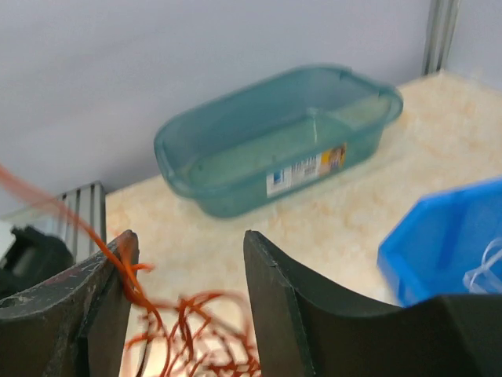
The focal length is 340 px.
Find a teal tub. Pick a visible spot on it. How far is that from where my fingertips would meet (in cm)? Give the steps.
Where the fingertips would meet: pixel (192, 237), depth ≈ 14.9 cm
Teal tub: pixel (277, 137), depth ≈ 64.0 cm
Ahead = object depth - fingertip depth = 64.0 - 14.9 = 49.1 cm
Right of the fingertips ≈ 14.6 cm
Down from the fingertips ≈ -12.0 cm
Straight-line distance = √(ahead² + right² + down²) = √(49.1² + 14.6² + (-12.0)²) = 52.6 cm
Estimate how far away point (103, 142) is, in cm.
63.8
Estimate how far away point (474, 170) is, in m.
0.457
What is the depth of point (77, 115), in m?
0.598
